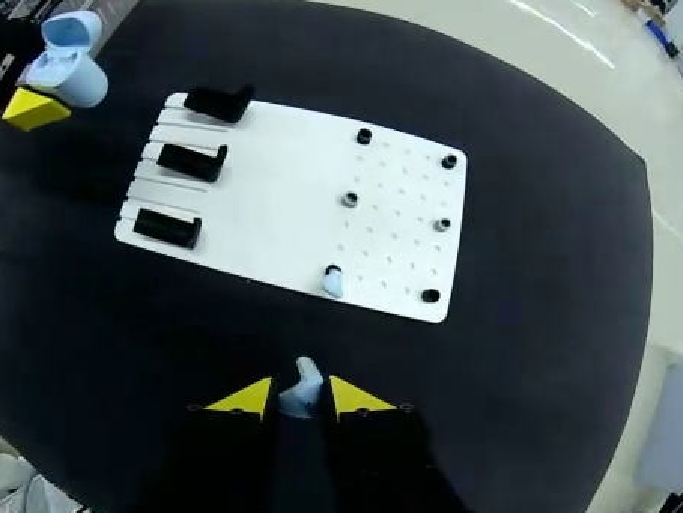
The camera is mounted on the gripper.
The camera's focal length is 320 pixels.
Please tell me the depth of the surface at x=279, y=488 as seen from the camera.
Looks like 0.220 m.

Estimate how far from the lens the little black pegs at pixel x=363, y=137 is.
Maybe 0.259 m.

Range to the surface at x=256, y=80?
Around 0.275 m.

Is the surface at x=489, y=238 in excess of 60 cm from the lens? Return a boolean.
false

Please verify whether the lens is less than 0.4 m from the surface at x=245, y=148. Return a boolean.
true

